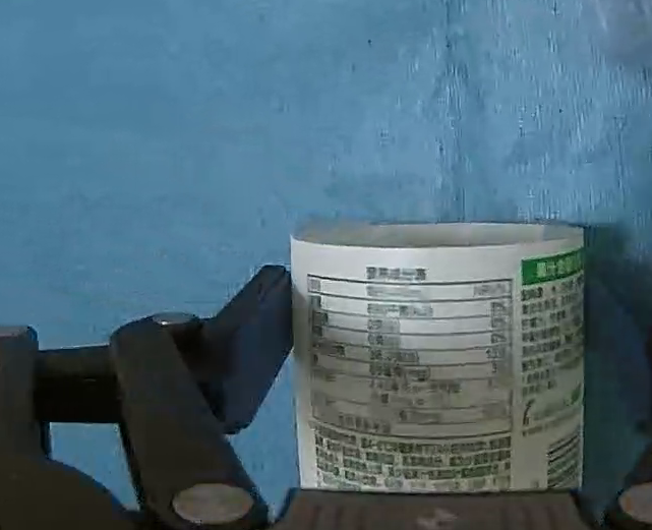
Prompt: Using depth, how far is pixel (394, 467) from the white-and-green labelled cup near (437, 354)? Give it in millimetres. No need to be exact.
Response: 22 mm

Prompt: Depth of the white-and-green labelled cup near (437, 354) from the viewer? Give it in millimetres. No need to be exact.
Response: 121 mm

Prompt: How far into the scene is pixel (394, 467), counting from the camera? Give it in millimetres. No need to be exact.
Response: 126 mm

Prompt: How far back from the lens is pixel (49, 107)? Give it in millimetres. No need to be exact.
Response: 249 mm

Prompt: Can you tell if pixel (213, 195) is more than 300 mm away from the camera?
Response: no

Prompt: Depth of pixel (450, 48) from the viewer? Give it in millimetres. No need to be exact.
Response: 183 mm

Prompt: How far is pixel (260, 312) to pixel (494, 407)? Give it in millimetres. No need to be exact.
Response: 41 mm

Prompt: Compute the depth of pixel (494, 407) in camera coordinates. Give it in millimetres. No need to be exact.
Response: 122 mm

